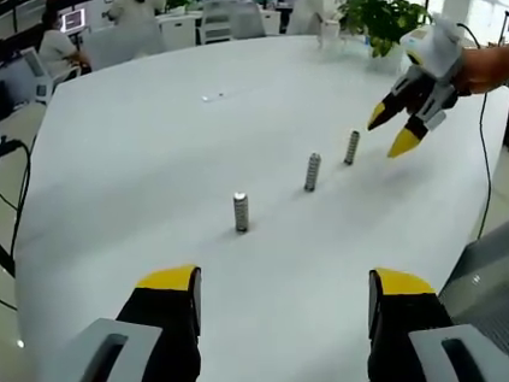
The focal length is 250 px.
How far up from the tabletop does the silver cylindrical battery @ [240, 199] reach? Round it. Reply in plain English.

As it sits, the silver cylindrical battery @ [240, 199] is 2 inches tall.

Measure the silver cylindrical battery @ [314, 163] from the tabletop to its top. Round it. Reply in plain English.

In this pose, the height of the silver cylindrical battery @ [314, 163] is 2 inches.

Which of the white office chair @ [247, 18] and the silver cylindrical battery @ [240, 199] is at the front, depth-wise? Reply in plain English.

Of the silver cylindrical battery @ [240, 199] and the white office chair @ [247, 18], the one nearer the lens is the silver cylindrical battery.

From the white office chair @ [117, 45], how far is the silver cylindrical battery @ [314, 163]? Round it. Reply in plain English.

The real-world distance between the white office chair @ [117, 45] and the silver cylindrical battery @ [314, 163] is approximately 49 inches.

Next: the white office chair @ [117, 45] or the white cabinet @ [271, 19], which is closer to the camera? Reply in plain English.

When the white office chair @ [117, 45] and the white cabinet @ [271, 19] are compared by distance to the camera, the closer is the white office chair.

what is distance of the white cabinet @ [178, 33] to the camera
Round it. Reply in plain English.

The distance from the camera to the white cabinet @ [178, 33] comes out to 100 inches.

